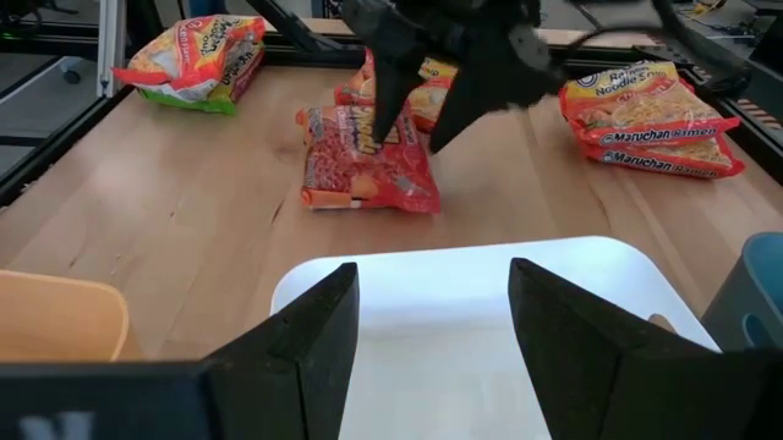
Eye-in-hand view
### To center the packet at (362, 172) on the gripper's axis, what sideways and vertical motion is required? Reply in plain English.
In the tool frame, pointing the fingers straight at the packet at (362, 172) calls for a shift of 1.4 inches left and 1.1 inches down.

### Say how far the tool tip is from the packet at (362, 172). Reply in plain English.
The distance from the fingertips to the packet at (362, 172) is 9.4 inches.

